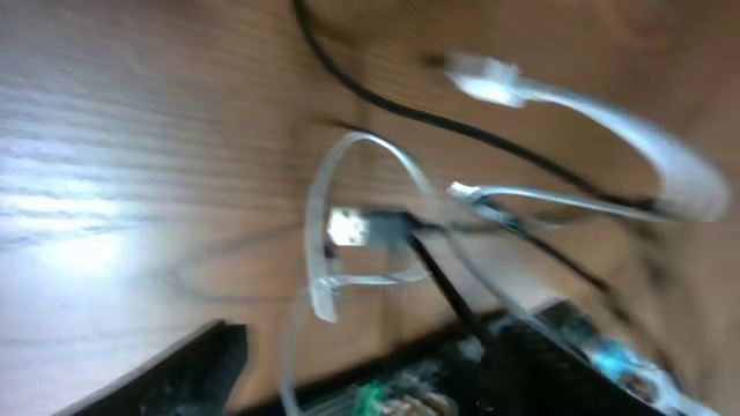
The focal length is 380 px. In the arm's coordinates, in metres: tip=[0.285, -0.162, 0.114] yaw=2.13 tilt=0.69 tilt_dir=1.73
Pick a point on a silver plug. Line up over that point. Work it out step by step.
Silver plug: pixel (346, 227)
Where the gripper would land: (206, 138)
Offset right in the picture ≈ 0.072 m
Offset up in the picture ≈ -0.094 m
Picture right, in the arm's axes = (cos(yaw), sin(yaw)) = (cos(2.13), sin(2.13)) = (-0.531, 0.848)
Picture up, in the arm's axes = (-sin(yaw), cos(yaw)) = (-0.848, -0.531)
Move = offset right * picture right + offset up * picture up = 0.072 * (-0.531, 0.848) + (-0.094) * (-0.848, -0.531) = (0.041, 0.111) m
Goal = tip + move = (0.285, -0.162) + (0.041, 0.111) = (0.326, -0.051) m
Distance to move = sqrt(0.041^2 + 0.111^2) = 0.118 m
Lined up already (within 0.02 m)? 0.118 >= 0.02, so no
